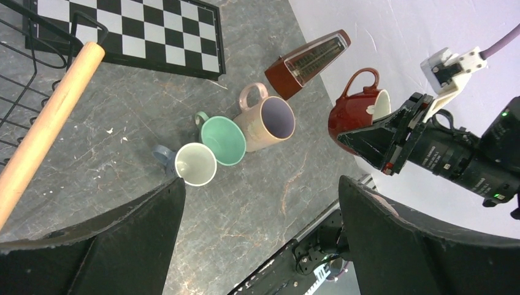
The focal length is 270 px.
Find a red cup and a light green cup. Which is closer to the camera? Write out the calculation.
Red cup: pixel (362, 107), depth ≈ 39.0 cm
Light green cup: pixel (222, 138), depth ≈ 53.3 cm
Comparison: 39.0 < 53.3
Closer: red cup
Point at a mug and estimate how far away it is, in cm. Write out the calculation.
Pixel: (190, 163)
Opposite edges: (183, 145), (186, 183)
Size in the image = sqrt((186 - 183)^2 + (183 - 145)^2) = 38 px
Real size ≈ 6.2 cm
Distance = focal length * real size / size in the image = 270 * 6.2 / 38 = 44.1 cm
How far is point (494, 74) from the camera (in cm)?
56.1
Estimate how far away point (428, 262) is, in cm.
6.7
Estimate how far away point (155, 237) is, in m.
0.106
